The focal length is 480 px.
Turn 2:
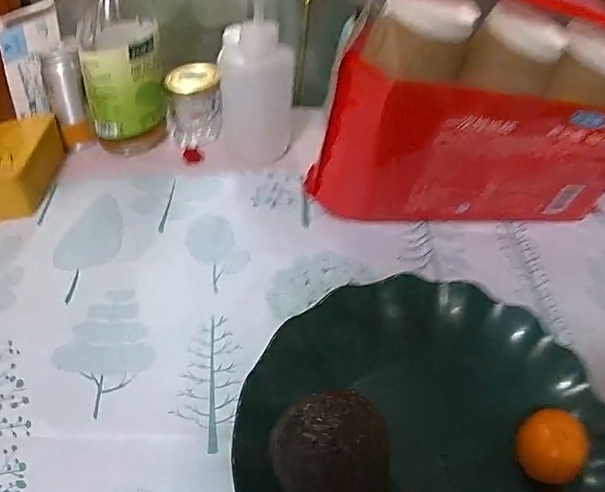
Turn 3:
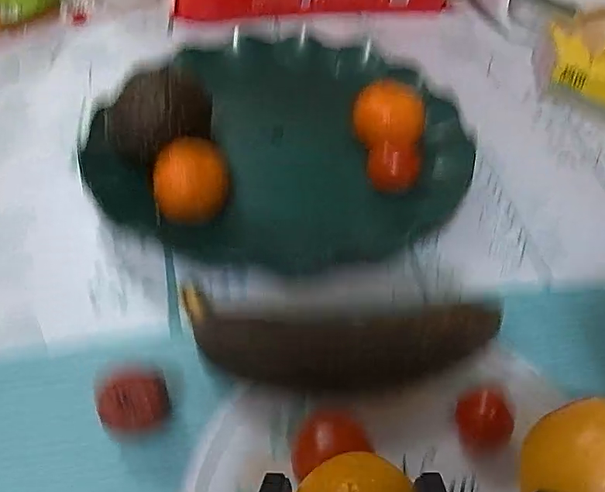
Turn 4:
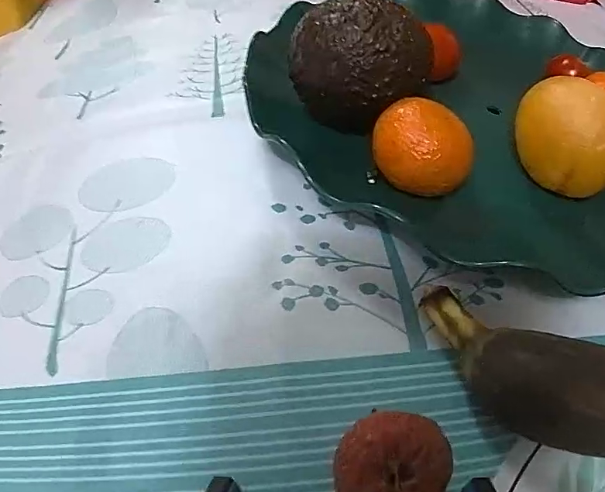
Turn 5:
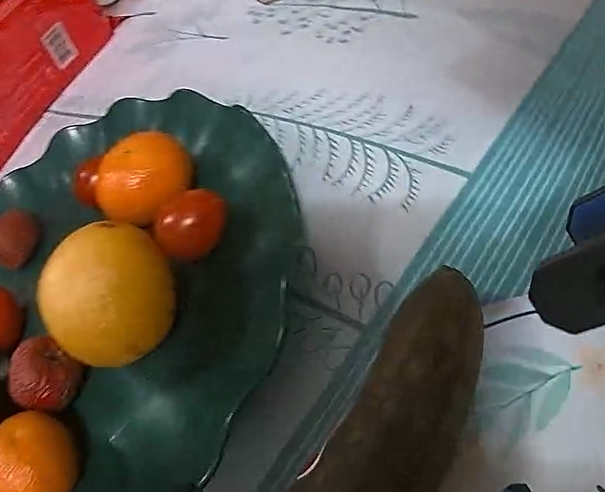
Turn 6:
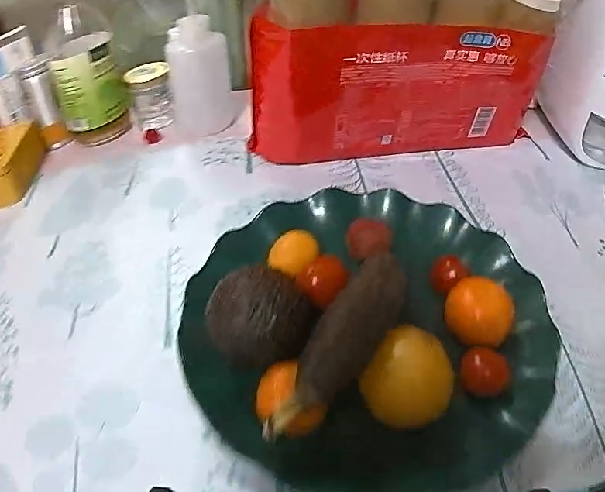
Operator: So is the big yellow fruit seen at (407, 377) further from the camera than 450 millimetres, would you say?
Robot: no
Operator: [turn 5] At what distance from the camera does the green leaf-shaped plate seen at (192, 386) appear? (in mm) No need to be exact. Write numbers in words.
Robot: one hundred sixty-four millimetres
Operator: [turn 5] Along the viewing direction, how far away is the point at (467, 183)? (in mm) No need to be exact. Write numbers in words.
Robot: one hundred eighty-seven millimetres
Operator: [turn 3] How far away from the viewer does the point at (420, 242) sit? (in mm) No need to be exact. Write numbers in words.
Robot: two hundred sixty-two millimetres
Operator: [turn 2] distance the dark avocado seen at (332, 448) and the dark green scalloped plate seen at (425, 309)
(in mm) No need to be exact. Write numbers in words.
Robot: one hundred forty millimetres
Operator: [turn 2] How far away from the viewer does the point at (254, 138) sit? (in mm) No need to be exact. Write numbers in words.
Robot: four hundred eighteen millimetres
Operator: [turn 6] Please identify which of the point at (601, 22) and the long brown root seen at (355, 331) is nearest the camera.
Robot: the long brown root seen at (355, 331)
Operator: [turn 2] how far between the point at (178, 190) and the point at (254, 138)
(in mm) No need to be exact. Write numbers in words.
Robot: eighty millimetres
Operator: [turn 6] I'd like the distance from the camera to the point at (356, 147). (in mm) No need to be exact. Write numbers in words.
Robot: four hundred forty-one millimetres
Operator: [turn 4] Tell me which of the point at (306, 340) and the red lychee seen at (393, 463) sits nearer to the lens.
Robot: the red lychee seen at (393, 463)
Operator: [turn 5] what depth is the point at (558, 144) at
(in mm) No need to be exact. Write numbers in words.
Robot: one hundred eighty-eight millimetres
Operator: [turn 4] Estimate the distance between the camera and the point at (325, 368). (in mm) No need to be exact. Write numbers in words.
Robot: one hundred forty-seven millimetres
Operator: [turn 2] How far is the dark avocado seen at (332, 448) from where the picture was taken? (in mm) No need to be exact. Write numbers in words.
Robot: one hundred ninety-nine millimetres
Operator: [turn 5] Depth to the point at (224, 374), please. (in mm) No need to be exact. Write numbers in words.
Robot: one hundred fifty-five millimetres
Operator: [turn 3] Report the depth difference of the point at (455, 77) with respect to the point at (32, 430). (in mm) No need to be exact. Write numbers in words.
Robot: two hundred six millimetres
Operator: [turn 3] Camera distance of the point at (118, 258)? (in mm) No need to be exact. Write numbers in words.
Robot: two hundred forty-five millimetres
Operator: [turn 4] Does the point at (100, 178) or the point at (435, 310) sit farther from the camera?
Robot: the point at (100, 178)
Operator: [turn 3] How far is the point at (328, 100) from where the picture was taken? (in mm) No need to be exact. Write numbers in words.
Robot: three hundred thirty-one millimetres
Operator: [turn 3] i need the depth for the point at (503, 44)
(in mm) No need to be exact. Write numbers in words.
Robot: four hundred fifty-seven millimetres
